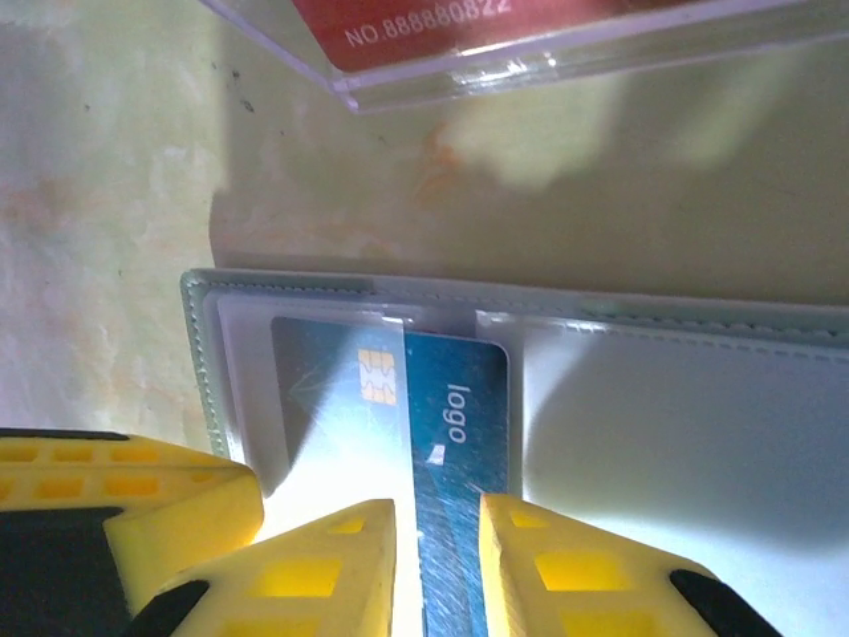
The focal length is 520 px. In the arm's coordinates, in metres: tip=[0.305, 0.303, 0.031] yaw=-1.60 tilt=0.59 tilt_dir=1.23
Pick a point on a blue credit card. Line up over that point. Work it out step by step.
Blue credit card: pixel (388, 378)
Spot straight below the gripper: (464, 494)
Error right in the image ≈ -0.016 m
Error up in the image ≈ 0.022 m
Image right, in the arm's axes = (cos(yaw), sin(yaw)) = (cos(-1.60), sin(-1.60)) = (-0.029, -1.000)
Image up, in the arm's axes = (-sin(yaw), cos(yaw)) = (1.000, -0.029)
Move = error right * image right + error up * image up = -0.016 * (-0.029, -1.000) + 0.022 * (1.000, -0.029) = (0.022, 0.015) m
Target = tip + move = (0.305, 0.303) + (0.022, 0.015) = (0.327, 0.318) m
Distance to move = sqrt(0.022^2 + 0.015^2) = 0.027 m
Already lined up (within 0.02 m)? 0.027 >= 0.02, so no
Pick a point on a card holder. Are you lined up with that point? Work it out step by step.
Card holder: pixel (679, 424)
Spot straight below the gripper: (464, 494)
Error right in the image ≈ 0.035 m
Error up in the image ≈ 0.021 m
Image right, in the arm's axes = (cos(yaw), sin(yaw)) = (cos(-1.60), sin(-1.60)) = (-0.029, -1.000)
Image up, in the arm's axes = (-sin(yaw), cos(yaw)) = (1.000, -0.029)
Move = error right * image right + error up * image up = 0.035 * (-0.029, -1.000) + 0.021 * (1.000, -0.029) = (0.020, -0.036) m
Target = tip + move = (0.305, 0.303) + (0.020, -0.036) = (0.325, 0.267) m
Distance to move = sqrt(0.020^2 + (-0.036)^2) = 0.041 m
Lined up (within 0.02 m)? 0.041 >= 0.02, so no
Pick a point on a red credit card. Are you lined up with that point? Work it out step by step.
Red credit card: pixel (364, 33)
Spot straight below the gripper: (464, 494)
Error right in the image ≈ -0.011 m
Error up in the image ≈ 0.081 m
Image right, in the arm's axes = (cos(yaw), sin(yaw)) = (cos(-1.60), sin(-1.60)) = (-0.029, -1.000)
Image up, in the arm's axes = (-sin(yaw), cos(yaw)) = (1.000, -0.029)
Move = error right * image right + error up * image up = -0.011 * (-0.029, -1.000) + 0.081 * (1.000, -0.029) = (0.081, 0.009) m
Target = tip + move = (0.305, 0.303) + (0.081, 0.009) = (0.386, 0.312) m
Distance to move = sqrt(0.081^2 + 0.009^2) = 0.081 m
Lined up (within 0.02 m)? 0.081 >= 0.02, so no
